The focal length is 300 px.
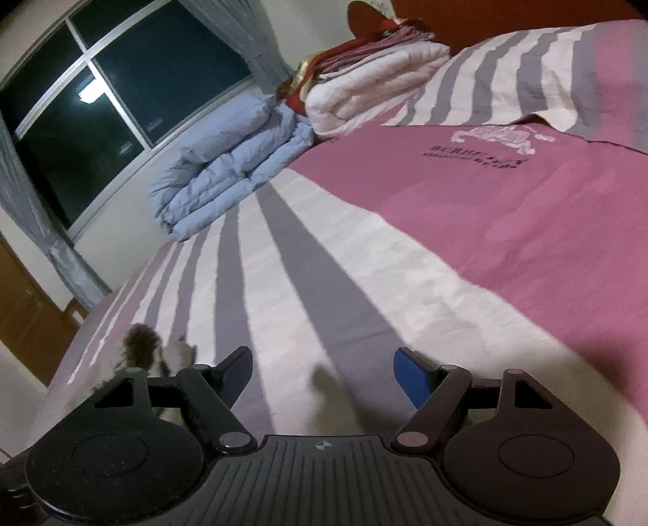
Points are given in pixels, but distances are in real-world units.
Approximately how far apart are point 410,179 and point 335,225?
10.4 cm

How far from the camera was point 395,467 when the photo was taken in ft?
0.158

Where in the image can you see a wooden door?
(24, 312)

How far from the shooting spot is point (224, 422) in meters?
0.063

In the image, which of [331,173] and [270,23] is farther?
[270,23]

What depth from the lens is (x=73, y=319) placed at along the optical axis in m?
1.500

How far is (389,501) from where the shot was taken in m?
0.040

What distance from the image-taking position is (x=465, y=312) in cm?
16.3

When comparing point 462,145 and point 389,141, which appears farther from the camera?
point 389,141

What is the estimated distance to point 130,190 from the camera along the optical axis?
4.676ft

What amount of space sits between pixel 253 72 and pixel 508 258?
1.696m

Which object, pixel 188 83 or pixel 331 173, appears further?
pixel 188 83

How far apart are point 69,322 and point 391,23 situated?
7.813ft

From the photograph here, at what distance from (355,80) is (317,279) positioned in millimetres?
667

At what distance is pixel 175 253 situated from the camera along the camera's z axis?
768mm

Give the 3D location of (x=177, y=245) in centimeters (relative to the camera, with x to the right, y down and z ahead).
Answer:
(-43.3, -10.2, 82.9)

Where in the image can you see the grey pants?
[142, 352]

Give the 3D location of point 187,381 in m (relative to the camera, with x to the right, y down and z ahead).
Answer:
(-0.041, 0.031, 0.082)

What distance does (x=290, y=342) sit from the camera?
8.90 inches
